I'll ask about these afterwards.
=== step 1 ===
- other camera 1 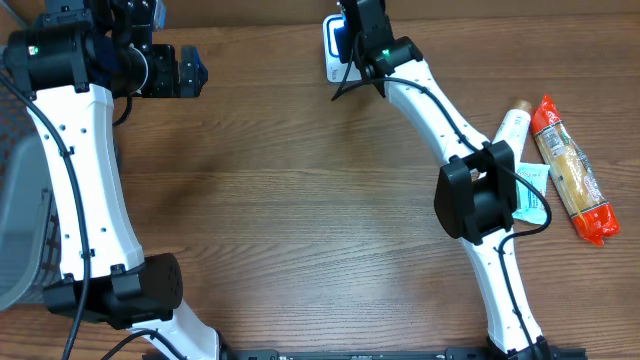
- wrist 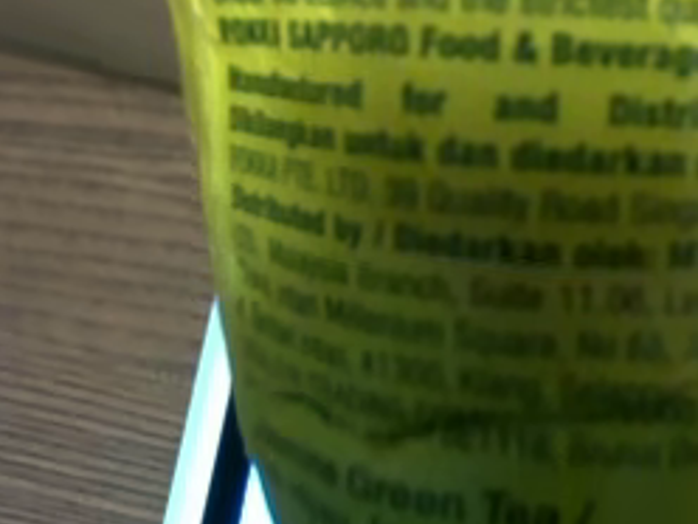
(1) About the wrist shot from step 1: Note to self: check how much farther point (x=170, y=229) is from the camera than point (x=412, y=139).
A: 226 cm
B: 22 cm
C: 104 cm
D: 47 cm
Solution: B
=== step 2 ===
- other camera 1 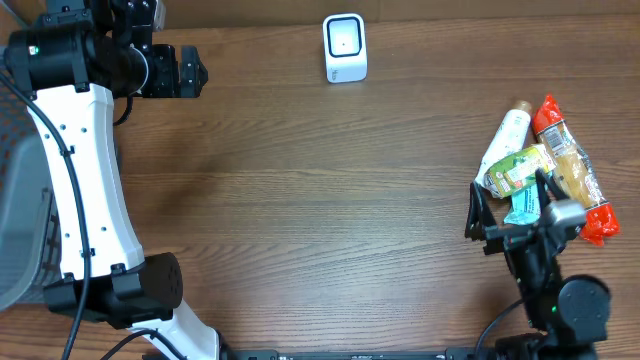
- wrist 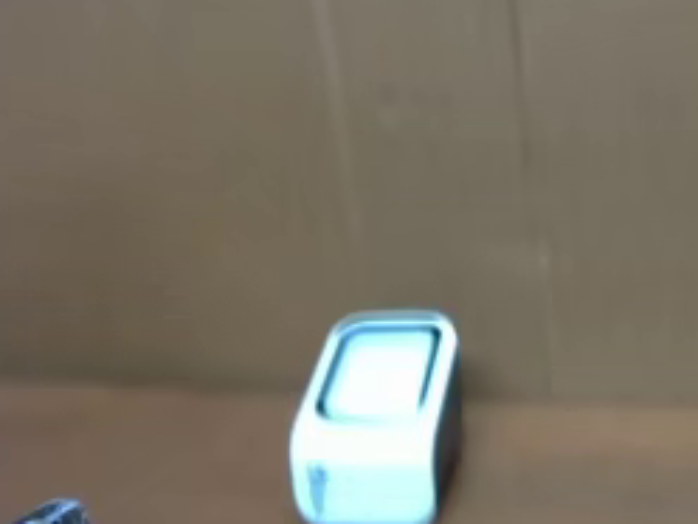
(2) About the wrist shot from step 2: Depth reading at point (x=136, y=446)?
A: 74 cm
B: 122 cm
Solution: A
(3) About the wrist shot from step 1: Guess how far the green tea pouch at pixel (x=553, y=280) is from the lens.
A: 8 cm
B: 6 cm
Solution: B
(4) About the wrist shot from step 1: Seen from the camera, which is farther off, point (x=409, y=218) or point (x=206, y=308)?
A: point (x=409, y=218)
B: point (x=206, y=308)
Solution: B
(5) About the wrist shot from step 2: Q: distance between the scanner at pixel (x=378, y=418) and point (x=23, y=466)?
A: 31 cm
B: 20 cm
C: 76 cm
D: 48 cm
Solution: A
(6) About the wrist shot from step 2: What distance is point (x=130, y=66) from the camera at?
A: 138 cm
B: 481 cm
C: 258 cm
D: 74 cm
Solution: D
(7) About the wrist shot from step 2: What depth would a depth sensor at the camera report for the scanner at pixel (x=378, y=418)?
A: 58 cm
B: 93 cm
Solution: A
